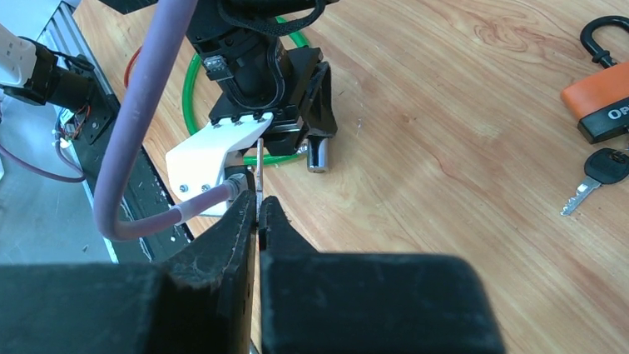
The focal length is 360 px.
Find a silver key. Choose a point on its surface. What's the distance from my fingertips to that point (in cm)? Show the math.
Where the fingertips would meet: pixel (259, 201), depth ≈ 14.9 cm
Silver key: pixel (589, 185), depth ≈ 24.7 cm
Ahead = object depth - fingertip depth = 24.7 - 14.9 = 9.8 cm
Right of the fingertips ≈ 22.7 cm
Down from the fingertips ≈ 0.1 cm
Total distance = sqrt(ahead^2 + right^2 + down^2) = sqrt(9.8^2 + 22.7^2 + 0.1^2) = 24.7 cm
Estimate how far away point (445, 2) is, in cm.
33.0
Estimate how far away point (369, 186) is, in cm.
33.1
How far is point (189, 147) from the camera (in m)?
0.23
